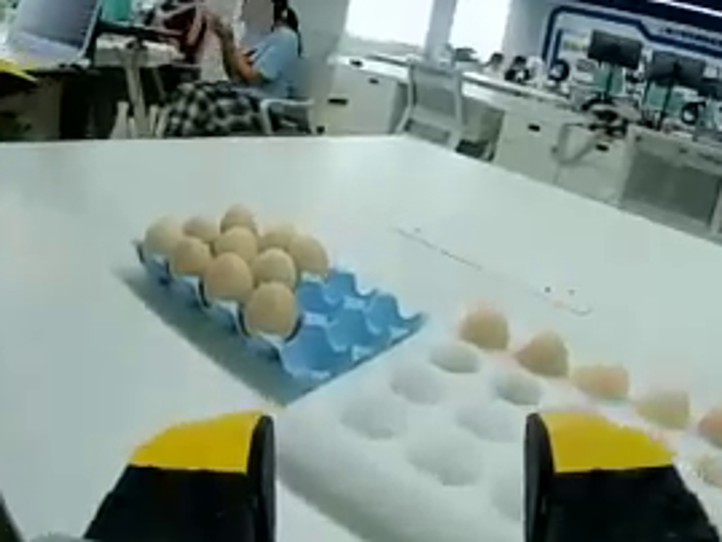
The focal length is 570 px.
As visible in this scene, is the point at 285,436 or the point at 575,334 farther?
the point at 575,334

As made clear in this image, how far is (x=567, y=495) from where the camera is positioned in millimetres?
80

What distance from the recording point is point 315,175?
0.954m

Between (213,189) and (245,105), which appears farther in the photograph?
(245,105)

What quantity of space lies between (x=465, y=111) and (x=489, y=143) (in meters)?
0.244

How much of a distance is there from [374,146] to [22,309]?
963 millimetres

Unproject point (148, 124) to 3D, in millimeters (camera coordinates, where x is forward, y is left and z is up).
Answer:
(2481, 1013, 653)

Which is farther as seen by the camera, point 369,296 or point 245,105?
point 245,105

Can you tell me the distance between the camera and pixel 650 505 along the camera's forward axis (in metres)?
0.071

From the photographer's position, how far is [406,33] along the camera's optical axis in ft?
17.999

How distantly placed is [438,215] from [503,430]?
547 mm

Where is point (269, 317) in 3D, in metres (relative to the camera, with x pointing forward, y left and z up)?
(0.415, 0.067, -0.036)

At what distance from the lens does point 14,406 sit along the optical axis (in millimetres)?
314

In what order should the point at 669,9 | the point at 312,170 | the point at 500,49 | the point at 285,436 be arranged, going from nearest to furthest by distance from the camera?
the point at 285,436, the point at 312,170, the point at 669,9, the point at 500,49

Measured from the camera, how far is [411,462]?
319 millimetres

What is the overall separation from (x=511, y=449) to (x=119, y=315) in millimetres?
320

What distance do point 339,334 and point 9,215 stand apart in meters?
0.407

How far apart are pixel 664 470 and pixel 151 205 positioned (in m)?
0.687

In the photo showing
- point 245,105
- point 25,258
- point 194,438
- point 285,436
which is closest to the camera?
point 194,438

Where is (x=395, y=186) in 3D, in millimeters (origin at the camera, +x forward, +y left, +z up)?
(977, -61, 147)

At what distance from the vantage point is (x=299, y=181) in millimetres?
898

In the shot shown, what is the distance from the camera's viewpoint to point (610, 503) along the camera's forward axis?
7.5 centimetres

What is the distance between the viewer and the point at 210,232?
51.9 cm
